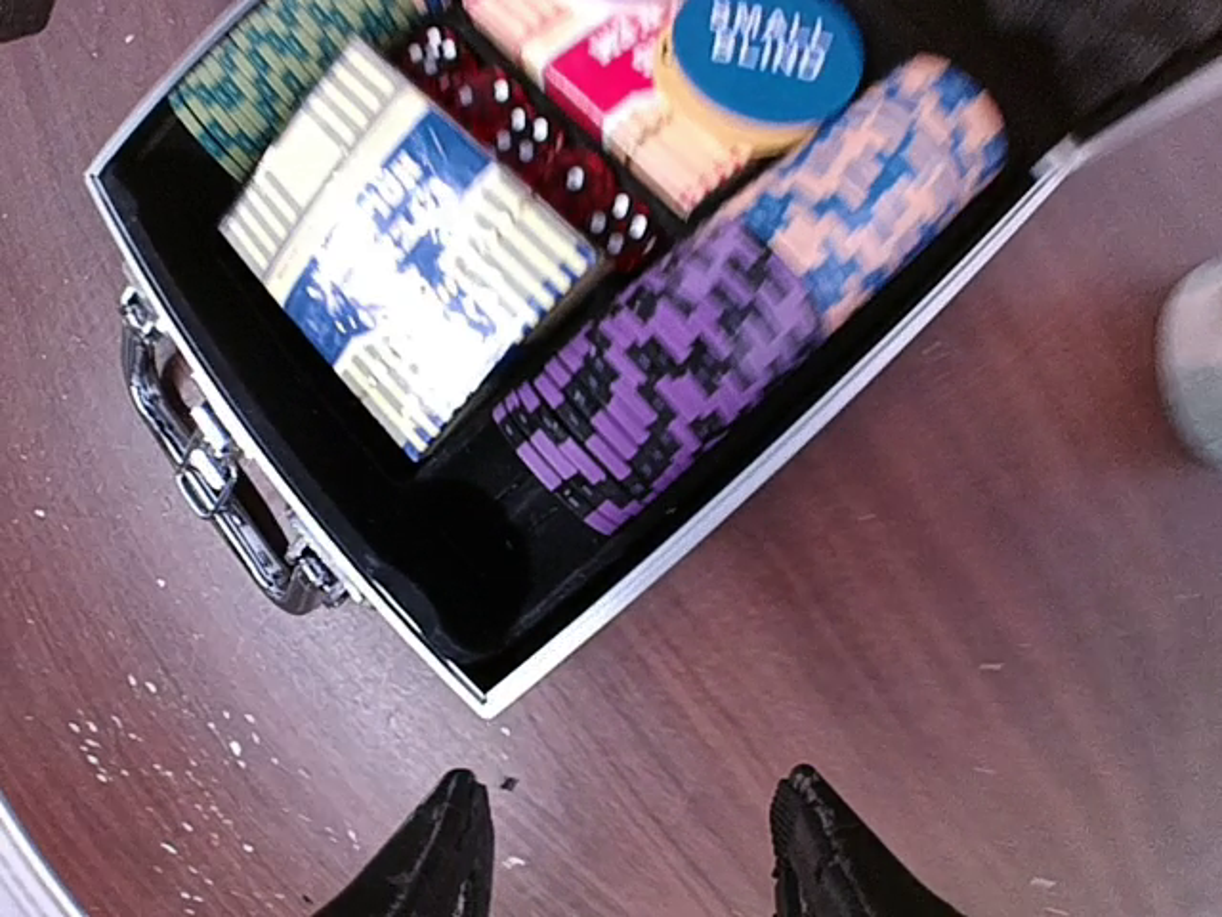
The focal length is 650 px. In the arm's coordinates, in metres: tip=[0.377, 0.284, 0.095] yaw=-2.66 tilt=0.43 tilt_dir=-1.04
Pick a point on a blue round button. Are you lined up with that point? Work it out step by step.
Blue round button: pixel (778, 62)
Where the gripper would land: (636, 657)
Error right in the picture ~ 0.038 m
Error up in the picture ~ 0.150 m
Picture right, in the arm's axes = (cos(yaw), sin(yaw)) = (cos(-2.66), sin(-2.66)) = (-0.886, -0.463)
Picture up, in the arm's axes = (-sin(yaw), cos(yaw)) = (0.463, -0.886)
Move = error right * picture right + error up * picture up = 0.038 * (-0.886, -0.463) + 0.150 * (0.463, -0.886) = (0.036, -0.150) m
New position = tip + move = (0.377, 0.284) + (0.036, -0.150) = (0.413, 0.134) m
Length of the move = sqrt(0.036**2 + (-0.150)**2) = 0.154 m
Lined up (within 0.02 m)? 0.154 >= 0.02, so no
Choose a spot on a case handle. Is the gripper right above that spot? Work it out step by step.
Case handle: pixel (294, 577)
Where the gripper would land: (636, 657)
Error right in the picture ~ -0.087 m
Error up in the picture ~ 0.025 m
Picture right, in the arm's axes = (cos(yaw), sin(yaw)) = (cos(-2.66), sin(-2.66)) = (-0.886, -0.463)
Picture up, in the arm's axes = (-sin(yaw), cos(yaw)) = (0.463, -0.886)
Move = error right * picture right + error up * picture up = -0.087 * (-0.886, -0.463) + 0.025 * (0.463, -0.886) = (0.089, 0.018) m
New position = tip + move = (0.377, 0.284) + (0.089, 0.018) = (0.466, 0.302) m
Length of the move = sqrt(0.089**2 + 0.018**2) = 0.091 m
Lined up (within 0.02 m)? 0.091 >= 0.02, so no
